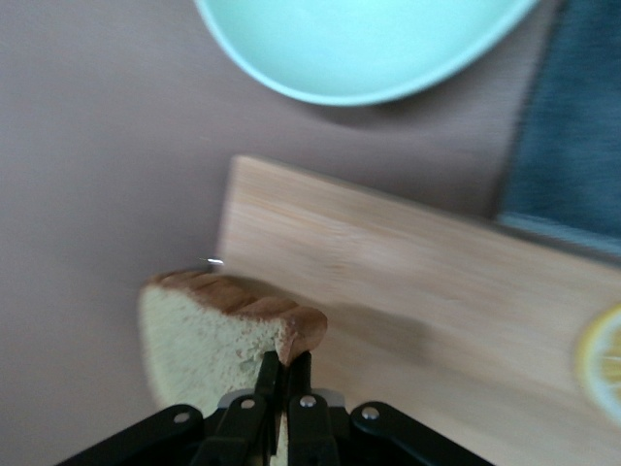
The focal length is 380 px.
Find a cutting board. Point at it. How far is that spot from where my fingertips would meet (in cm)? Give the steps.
Where the fingertips would meet: pixel (287, 371), depth ≈ 16.4 cm
Cutting board: pixel (458, 317), depth ≈ 17.1 cm
Forward = object depth − fingertip depth = 17.1 − 16.4 = 0.7 cm
Right of the fingertips ≈ 7.7 cm
Down from the fingertips ≈ -2.2 cm
Distance = √(forward² + right² + down²) = √(0.7² + 7.7² + (-2.2)²) = 8.0 cm
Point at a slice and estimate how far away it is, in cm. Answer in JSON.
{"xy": [598, 354], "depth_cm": 15.0}
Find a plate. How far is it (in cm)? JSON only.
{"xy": [326, 52], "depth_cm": 16.0}
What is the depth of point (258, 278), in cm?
21.0
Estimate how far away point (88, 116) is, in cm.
25.5
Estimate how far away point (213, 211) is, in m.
0.23
